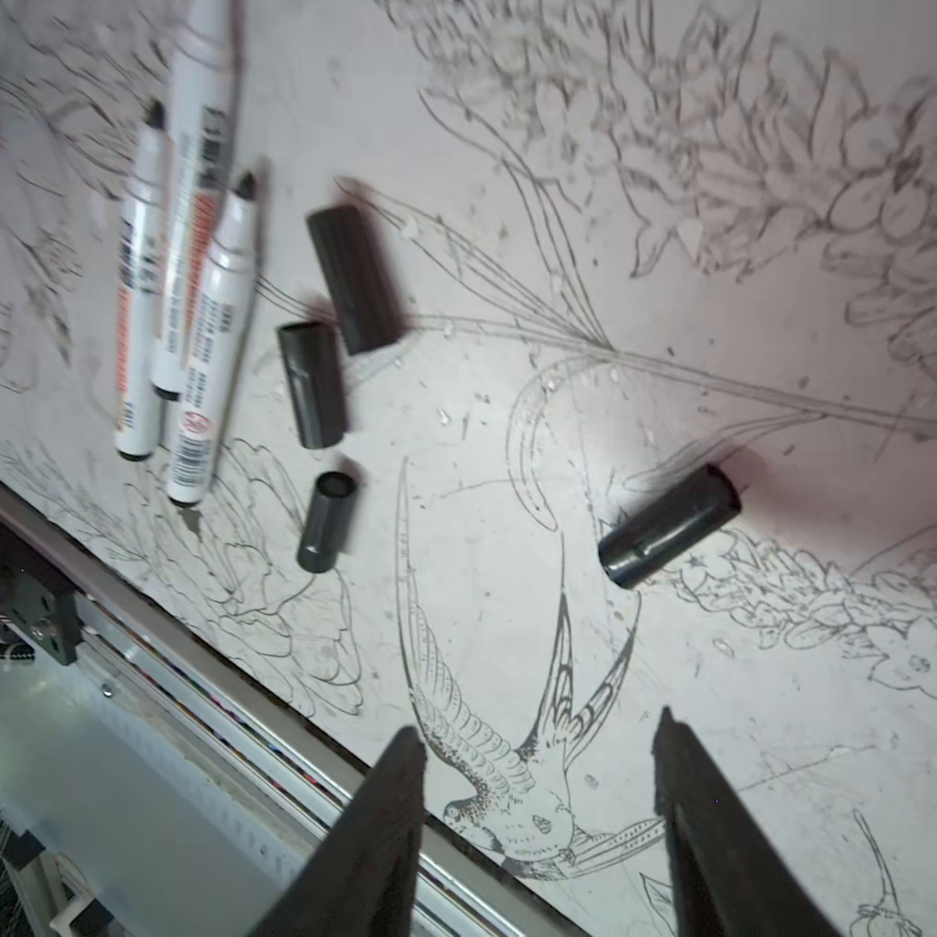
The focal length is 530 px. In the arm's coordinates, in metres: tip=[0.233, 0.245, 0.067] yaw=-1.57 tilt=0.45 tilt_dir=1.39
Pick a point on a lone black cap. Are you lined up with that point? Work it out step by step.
Lone black cap: pixel (671, 525)
Where the gripper would land: (624, 574)
Error right in the picture ~ 0.013 m
Error up in the picture ~ 0.025 m
Picture right, in the arm's axes = (cos(yaw), sin(yaw)) = (cos(-1.57), sin(-1.57)) = (0.001, -1.000)
Picture up, in the arm's axes = (-sin(yaw), cos(yaw)) = (1.000, 0.001)
Move = error right * picture right + error up * picture up = 0.013 * (0.001, -1.000) + 0.025 * (1.000, 0.001) = (0.025, -0.013) m
Target = tip + move = (0.233, 0.245) + (0.025, -0.013) = (0.258, 0.232) m
Length of the move = sqrt(0.025**2 + (-0.013)**2) = 0.028 m
Lined up (within 0.02 m)? 0.028 >= 0.02, so no
